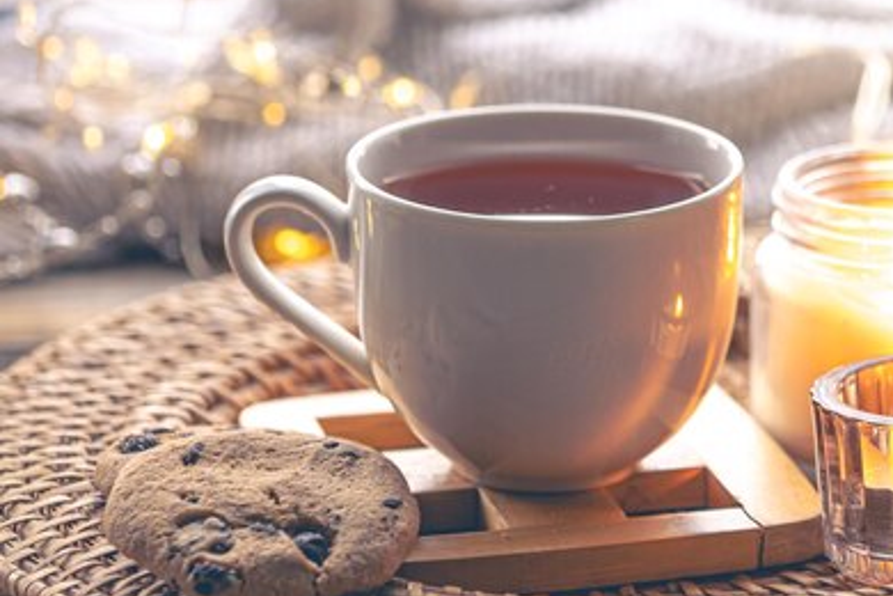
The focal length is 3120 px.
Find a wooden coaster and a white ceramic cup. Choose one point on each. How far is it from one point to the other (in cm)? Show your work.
Wooden coaster: pixel (587, 530), depth ~ 66.9 cm
White ceramic cup: pixel (523, 289), depth ~ 64.8 cm
Difference across the image ~ 5.4 cm
Depth difference = 66.9 - 64.8 = 2.1 cm
Total distance = sqrt(difference across the image**2 + depth difference**2) = sqrt(5.4**2 + 2.1**2) = 5.8 cm
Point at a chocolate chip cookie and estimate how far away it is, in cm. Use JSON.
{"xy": [262, 516], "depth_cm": 63.7}
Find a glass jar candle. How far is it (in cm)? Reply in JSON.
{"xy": [887, 269], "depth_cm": 72.8}
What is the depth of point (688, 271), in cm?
66.4
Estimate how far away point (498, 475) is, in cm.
67.9
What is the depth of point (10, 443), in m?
0.706
